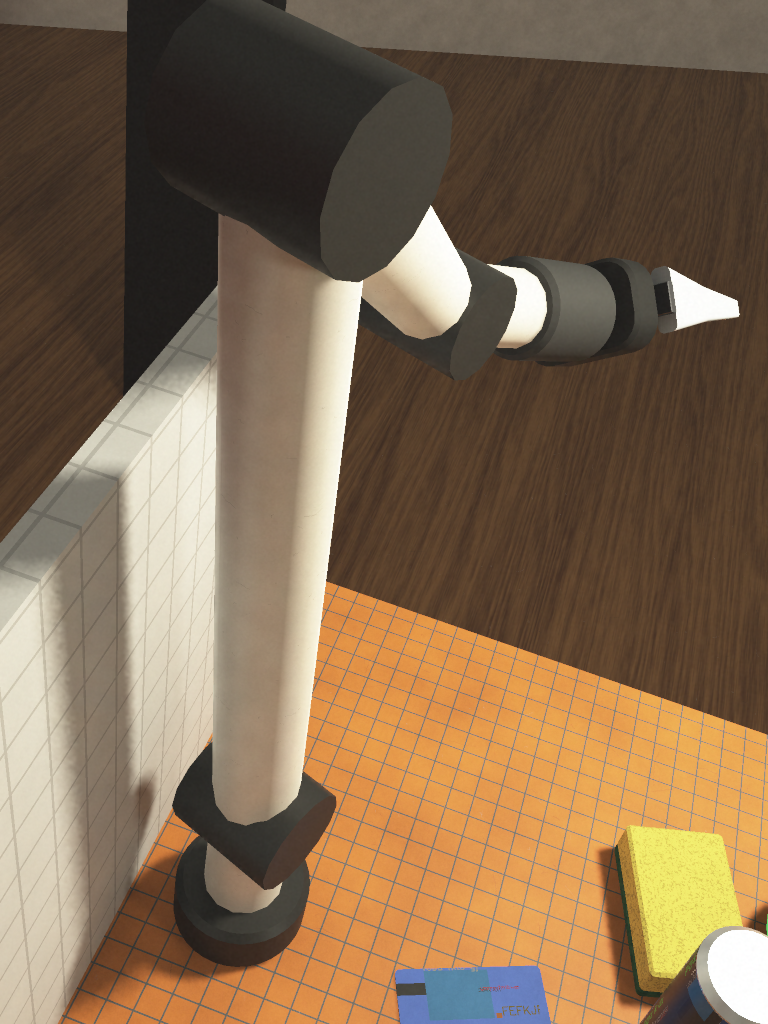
The depth of the sponge at [671, 899] is 677 mm.
The sponge at [671, 899] lies at a distance from pixel [687, 933] of about 21 mm.
From where the picture was taken, pixel [278, 126] is about 284 mm away.
